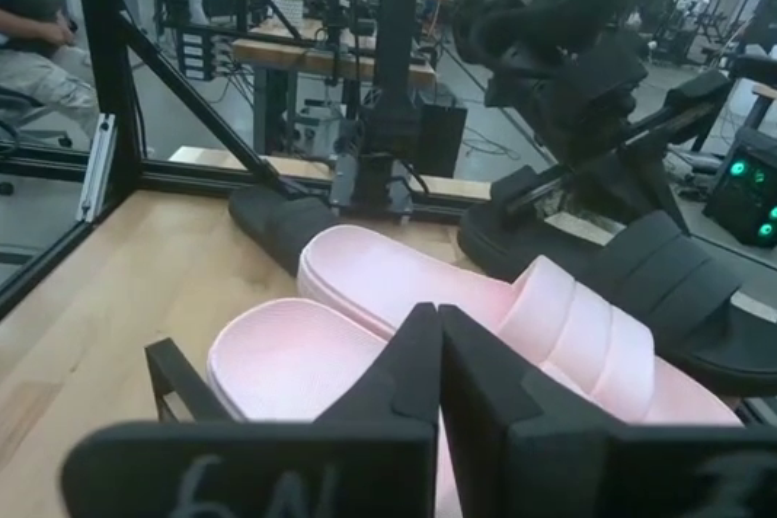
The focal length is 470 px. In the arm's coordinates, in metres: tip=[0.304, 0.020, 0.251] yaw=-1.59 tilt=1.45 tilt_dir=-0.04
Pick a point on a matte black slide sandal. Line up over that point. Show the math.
Matte black slide sandal: at (684, 296)
Going straight down, the gripper lands: below the picture
Gap right in the picture ≈ 0.166 m
Gap up in the picture ≈ 0.141 m
Picture right, in the arm's axes = (cos(yaw), sin(yaw)) = (cos(-1.59), sin(-1.59)) = (-0.019, -1.000)
Picture up, in the arm's axes = (-sin(yaw), cos(yaw)) = (1.000, -0.019)
Move = gap right × picture right + gap up × picture up = 0.166 × (-0.019, -1.000) + 0.141 × (1.000, -0.019) = (0.138, -0.169) m
Target = tip + move = (0.304, 0.020) + (0.138, -0.169) = (0.442, -0.149) m
Distance to move = √(0.138² + (-0.169)²) = 0.218 m
Lined up already (within 0.02 m)? 0.218 ≥ 0.02, so no
